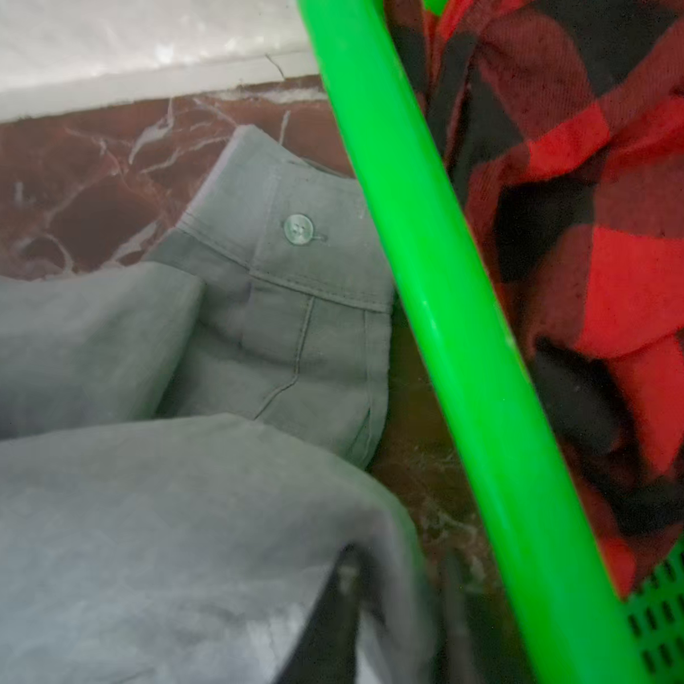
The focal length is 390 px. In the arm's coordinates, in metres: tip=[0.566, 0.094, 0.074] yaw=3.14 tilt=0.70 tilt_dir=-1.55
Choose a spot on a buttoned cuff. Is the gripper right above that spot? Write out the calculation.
Buttoned cuff: pixel (288, 267)
Going straight down, the gripper lands at: (394, 520)
Error right in the picture ≈ -0.043 m
Error up in the picture ≈ 0.093 m
Picture right, in the arm's axes = (cos(yaw), sin(yaw)) = (cos(3.14), sin(3.14)) = (-1.000, 0.002)
Picture up, in the arm's axes = (-sin(yaw), cos(yaw)) = (-0.002, -1.000)
Move = error right × picture right + error up × picture up = -0.043 × (-1.000, 0.002) + 0.093 × (-0.002, -1.000) = (0.043, -0.093) m
New position = tip + move = (0.566, 0.094) + (0.043, -0.093) = (0.609, 0.001) m
Distance to move = √(0.043² + (-0.093)²) = 0.102 m
Lined up (within 0.02 m)? 0.102 ≥ 0.02, so no
